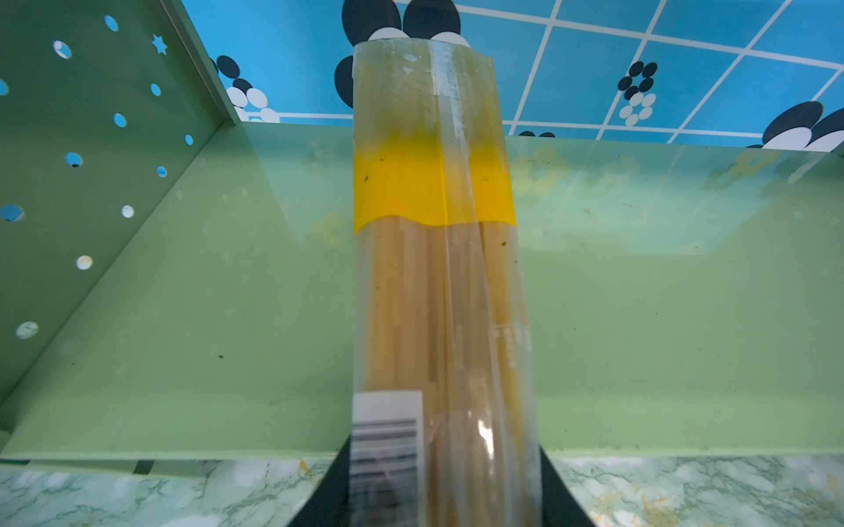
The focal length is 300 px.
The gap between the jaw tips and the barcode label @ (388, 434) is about 1.5 in.
